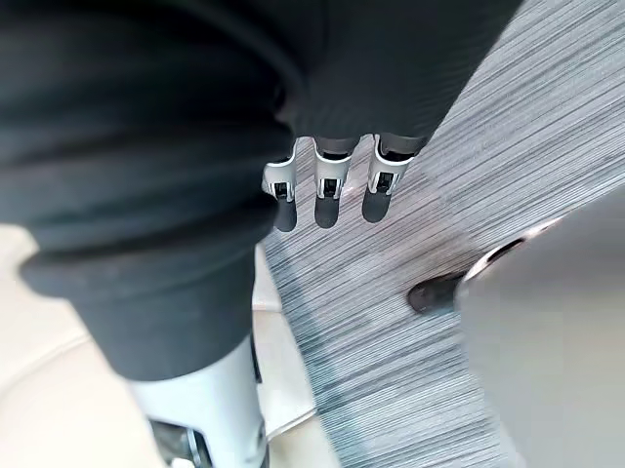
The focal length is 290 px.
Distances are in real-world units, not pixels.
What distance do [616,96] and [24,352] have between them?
99.8 cm

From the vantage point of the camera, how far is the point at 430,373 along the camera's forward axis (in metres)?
0.544

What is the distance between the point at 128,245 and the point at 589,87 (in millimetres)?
743

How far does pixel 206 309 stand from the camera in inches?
2.44

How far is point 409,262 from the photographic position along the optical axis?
0.580m

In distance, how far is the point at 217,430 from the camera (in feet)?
0.230

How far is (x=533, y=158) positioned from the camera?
522 millimetres

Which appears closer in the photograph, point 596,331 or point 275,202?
point 275,202

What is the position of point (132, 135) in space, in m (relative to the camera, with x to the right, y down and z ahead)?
(-0.026, -0.017, 0.043)

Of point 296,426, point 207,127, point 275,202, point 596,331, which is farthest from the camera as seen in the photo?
point 296,426

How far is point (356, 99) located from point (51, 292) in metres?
0.074

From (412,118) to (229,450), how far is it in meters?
0.099

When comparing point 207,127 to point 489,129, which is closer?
point 207,127

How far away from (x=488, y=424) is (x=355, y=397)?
22.8cm

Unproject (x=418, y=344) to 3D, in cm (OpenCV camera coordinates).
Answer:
(21.1, 18.4, 55.7)

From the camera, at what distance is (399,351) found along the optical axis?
0.568m

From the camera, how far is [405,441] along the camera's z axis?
1.796 ft

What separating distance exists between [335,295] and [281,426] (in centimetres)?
30.2

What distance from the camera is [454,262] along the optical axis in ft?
1.798

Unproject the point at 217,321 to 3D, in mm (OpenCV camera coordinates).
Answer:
(-19, 16, 64)

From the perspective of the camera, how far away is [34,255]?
52mm

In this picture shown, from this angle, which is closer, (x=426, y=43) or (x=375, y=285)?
(x=426, y=43)

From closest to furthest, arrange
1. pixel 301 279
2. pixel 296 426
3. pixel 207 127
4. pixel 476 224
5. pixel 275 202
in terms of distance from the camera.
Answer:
pixel 207 127
pixel 275 202
pixel 296 426
pixel 476 224
pixel 301 279
